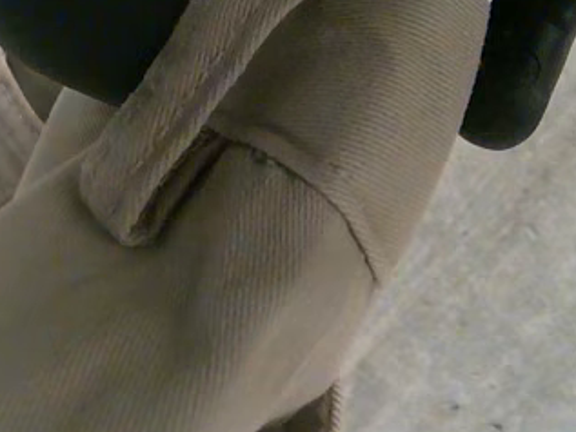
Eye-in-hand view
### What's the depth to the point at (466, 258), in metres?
0.672

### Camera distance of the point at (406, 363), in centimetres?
68.9

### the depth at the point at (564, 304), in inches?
24.9

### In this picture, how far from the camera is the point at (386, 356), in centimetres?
69.7

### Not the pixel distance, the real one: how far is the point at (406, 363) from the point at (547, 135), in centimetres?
24.8

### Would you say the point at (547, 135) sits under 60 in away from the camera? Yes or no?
Yes

